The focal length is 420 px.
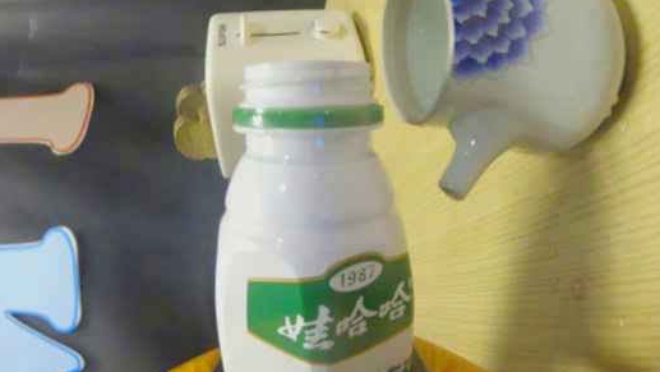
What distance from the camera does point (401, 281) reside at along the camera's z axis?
100mm

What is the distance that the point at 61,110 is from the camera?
52.7 cm

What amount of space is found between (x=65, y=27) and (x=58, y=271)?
519 mm

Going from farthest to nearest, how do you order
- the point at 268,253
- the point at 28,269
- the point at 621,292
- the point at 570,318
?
the point at 28,269 > the point at 570,318 > the point at 621,292 > the point at 268,253

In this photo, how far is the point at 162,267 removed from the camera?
467mm

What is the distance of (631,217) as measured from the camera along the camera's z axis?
0.489ft

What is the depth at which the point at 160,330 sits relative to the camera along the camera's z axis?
17.20 inches

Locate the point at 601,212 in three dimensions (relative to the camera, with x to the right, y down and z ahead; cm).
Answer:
(13.6, 1.7, 16.8)

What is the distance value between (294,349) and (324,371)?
1.1 cm

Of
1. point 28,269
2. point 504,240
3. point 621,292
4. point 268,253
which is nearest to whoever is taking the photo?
point 268,253

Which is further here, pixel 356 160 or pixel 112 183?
pixel 112 183

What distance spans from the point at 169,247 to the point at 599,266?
1.516 ft

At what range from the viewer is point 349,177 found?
0.298ft

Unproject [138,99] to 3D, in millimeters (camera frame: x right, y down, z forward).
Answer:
(-291, -149, 554)

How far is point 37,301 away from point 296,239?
1.716 feet

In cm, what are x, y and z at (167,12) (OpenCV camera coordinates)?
(-29.3, -35.9, 63.2)

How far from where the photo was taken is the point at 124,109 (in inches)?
21.41

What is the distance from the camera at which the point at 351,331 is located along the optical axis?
0.302 feet

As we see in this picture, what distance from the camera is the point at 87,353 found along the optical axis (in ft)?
1.327

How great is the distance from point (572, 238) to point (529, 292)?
0.055 metres

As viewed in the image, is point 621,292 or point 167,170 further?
point 167,170

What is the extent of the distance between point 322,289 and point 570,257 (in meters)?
0.172
